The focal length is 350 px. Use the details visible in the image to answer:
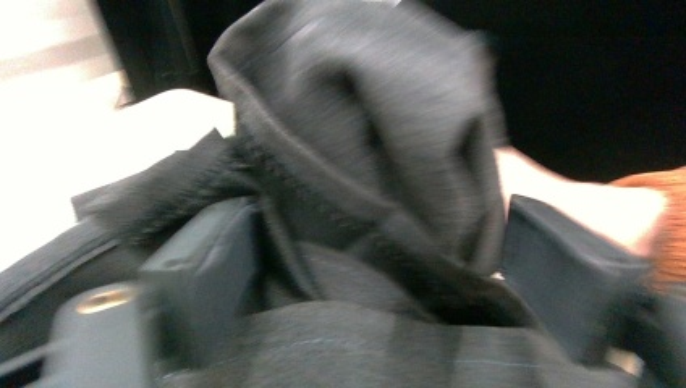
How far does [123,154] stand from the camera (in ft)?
1.333

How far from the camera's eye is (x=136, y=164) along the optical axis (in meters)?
0.390

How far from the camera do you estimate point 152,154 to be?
1.344 ft

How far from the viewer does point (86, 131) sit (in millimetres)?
443

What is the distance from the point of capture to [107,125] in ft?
1.508

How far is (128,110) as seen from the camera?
0.500 meters

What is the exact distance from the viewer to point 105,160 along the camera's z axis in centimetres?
39.4

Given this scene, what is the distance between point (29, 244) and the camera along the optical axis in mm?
292
